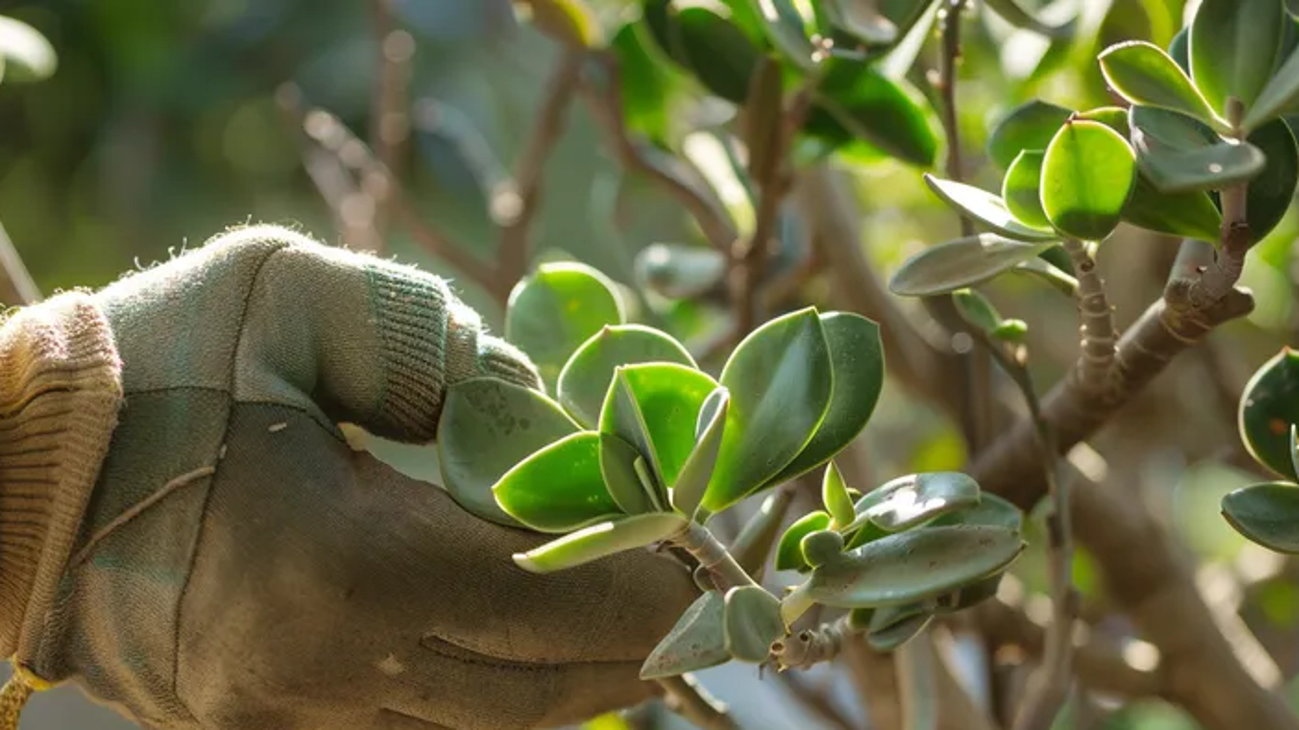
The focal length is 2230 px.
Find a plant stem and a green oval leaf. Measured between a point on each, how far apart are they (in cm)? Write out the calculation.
Plant stem: at (1092, 320), depth: about 58.4 cm
Green oval leaf: at (913, 566), depth: about 52.7 cm
Offset across the image: about 8.2 cm
Depth offset = 58.4 - 52.7 = 5.7 cm
Total distance = sqrt(offset across the image^2 + depth offset^2) = sqrt(8.2^2 + 5.7^2) = 10.0 cm
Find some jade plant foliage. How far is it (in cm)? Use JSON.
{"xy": [716, 457], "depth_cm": 50.6}
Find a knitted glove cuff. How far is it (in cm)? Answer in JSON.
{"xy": [43, 457], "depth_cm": 55.7}
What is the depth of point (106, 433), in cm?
55.6
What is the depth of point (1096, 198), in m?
0.529
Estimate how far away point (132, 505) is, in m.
0.560
